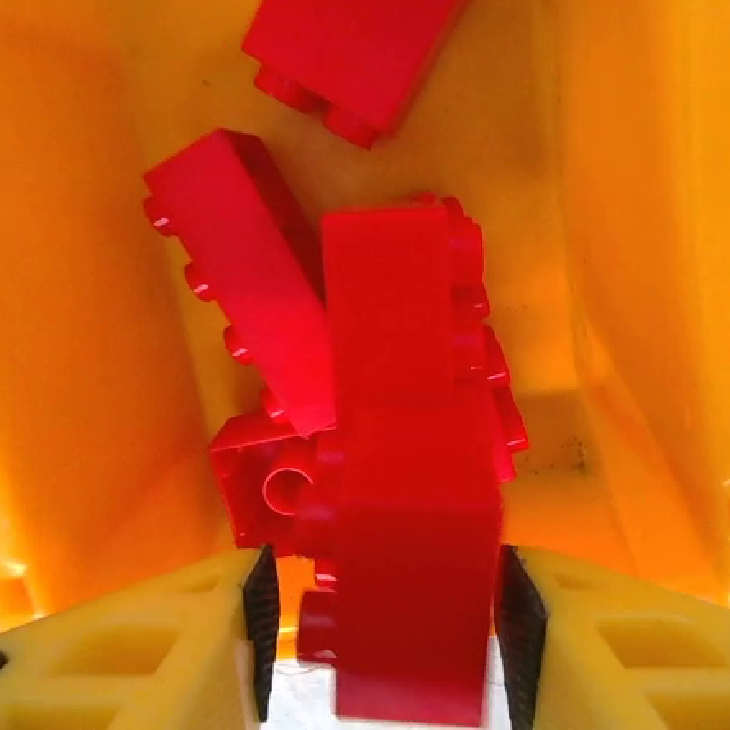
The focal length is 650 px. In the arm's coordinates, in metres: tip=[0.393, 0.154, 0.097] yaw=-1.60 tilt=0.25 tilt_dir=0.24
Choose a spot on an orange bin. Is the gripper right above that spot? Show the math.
Orange bin: at (46, 378)
Where the gripper would land: (386, 581)
Offset right in the image ~ -0.059 m
Offset up in the image ~ 0.025 m
Image right, in the arm's axes = (cos(yaw), sin(yaw)) = (cos(-1.60), sin(-1.60)) = (-0.029, -1.000)
Image up, in the arm's axes = (-sin(yaw), cos(yaw)) = (1.000, -0.029)
Move = offset right * image right + offset up * image up = -0.059 * (-0.029, -1.000) + 0.025 * (1.000, -0.029) = (0.027, 0.058) m
Target = tip + move = (0.393, 0.154) + (0.027, 0.058) = (0.420, 0.212) m
Length of the move = sqrt(0.027**2 + 0.058**2) = 0.064 m
Lined up (within 0.02 m)? 0.064 >= 0.02, so no
